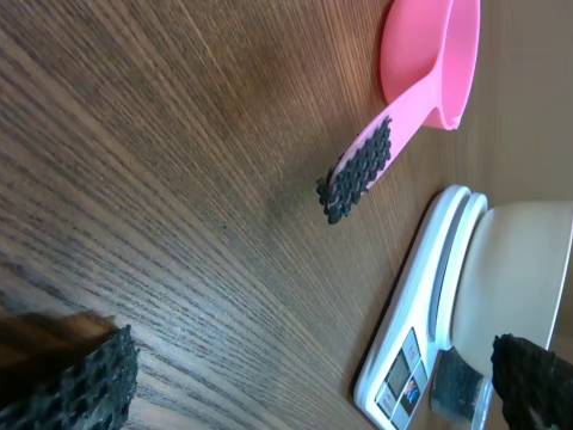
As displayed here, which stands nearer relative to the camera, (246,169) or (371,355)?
(246,169)

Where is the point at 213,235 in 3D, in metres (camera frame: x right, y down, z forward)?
(-0.022, 0.006, 0.121)

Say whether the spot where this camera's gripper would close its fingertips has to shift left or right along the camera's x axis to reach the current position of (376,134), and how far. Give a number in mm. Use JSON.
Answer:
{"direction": "right", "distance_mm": 22}

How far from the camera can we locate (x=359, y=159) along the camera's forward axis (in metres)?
0.119

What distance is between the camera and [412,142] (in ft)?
0.826

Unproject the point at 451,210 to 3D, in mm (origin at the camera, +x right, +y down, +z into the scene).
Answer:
(131, -3, 295)

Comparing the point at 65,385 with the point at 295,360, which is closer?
the point at 65,385

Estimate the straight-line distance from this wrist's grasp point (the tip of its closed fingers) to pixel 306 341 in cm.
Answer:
9.3

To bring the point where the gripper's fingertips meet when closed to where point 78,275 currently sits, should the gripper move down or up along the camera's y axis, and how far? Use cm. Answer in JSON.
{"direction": "up", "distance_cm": 2.1}

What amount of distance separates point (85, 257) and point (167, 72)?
47mm

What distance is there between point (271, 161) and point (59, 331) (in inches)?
3.08

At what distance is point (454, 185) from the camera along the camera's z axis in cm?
32.2

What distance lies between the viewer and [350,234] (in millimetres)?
200

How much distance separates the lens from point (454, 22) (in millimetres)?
197

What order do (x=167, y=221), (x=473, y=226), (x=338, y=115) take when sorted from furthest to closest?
(x=473, y=226)
(x=338, y=115)
(x=167, y=221)

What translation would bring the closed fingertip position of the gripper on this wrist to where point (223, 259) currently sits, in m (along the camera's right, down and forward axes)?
(-0.028, -0.020, 0.032)

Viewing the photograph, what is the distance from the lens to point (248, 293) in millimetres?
141

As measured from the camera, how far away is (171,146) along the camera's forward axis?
10.2 centimetres

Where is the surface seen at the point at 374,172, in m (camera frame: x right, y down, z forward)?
(0.030, -0.014, 0.130)

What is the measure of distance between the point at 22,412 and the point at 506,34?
574 mm

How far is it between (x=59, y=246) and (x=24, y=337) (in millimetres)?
19

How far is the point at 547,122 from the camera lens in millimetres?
524

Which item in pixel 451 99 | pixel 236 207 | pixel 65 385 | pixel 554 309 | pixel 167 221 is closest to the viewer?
pixel 65 385

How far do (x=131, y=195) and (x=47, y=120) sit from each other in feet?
0.079

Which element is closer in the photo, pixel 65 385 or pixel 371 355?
pixel 65 385

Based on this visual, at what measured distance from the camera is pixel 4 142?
0.074 m

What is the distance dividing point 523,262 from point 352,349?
0.133 m
